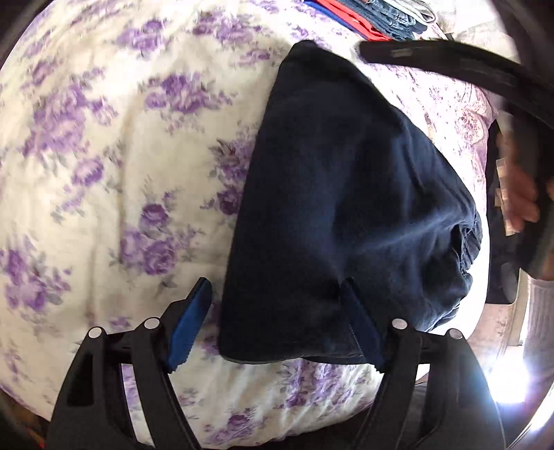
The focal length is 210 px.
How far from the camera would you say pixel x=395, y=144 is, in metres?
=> Around 0.131 metres.
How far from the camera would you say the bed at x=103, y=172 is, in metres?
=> Around 0.086 metres.
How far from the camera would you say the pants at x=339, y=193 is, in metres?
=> Around 0.130 metres.
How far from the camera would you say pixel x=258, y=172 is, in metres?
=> Around 0.124 metres.
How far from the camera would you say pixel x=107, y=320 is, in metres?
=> Around 0.077 metres.
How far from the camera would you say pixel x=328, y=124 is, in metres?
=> Around 0.129 metres.
